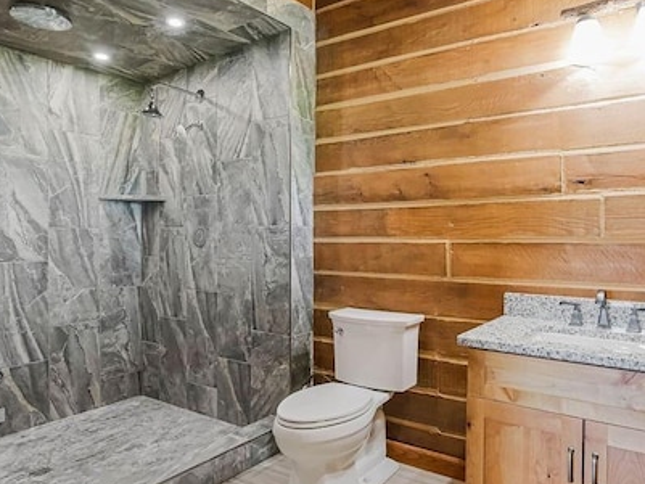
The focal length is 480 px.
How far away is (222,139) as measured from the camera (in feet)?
10.5

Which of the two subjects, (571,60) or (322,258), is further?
(322,258)

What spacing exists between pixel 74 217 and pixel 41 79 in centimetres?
91

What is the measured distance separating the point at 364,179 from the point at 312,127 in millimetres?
504

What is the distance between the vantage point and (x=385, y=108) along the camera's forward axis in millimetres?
2677

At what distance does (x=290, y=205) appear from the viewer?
2872mm

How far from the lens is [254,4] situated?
8.46ft

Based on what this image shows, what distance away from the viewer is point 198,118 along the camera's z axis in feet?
11.0

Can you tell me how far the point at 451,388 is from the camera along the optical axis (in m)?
2.47

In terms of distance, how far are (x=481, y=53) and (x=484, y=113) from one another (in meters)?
0.30

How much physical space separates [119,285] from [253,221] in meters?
1.29

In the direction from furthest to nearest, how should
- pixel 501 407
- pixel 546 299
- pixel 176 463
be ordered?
pixel 176 463 → pixel 546 299 → pixel 501 407

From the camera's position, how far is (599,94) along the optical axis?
2.00 m

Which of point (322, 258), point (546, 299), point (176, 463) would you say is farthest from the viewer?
point (322, 258)

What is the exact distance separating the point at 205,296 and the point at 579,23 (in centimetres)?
267

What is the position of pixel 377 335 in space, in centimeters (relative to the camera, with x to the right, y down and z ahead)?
(29, 48, 247)

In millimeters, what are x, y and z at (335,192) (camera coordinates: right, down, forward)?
(87, -306, 2914)

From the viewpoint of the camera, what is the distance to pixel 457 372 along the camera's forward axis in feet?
8.02

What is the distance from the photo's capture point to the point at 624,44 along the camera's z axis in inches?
76.2

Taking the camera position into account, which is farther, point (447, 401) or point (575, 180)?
point (447, 401)

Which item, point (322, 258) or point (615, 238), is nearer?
point (615, 238)

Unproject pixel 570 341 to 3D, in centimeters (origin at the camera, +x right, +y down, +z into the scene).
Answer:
(99, 40, 185)

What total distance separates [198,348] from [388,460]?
4.85ft
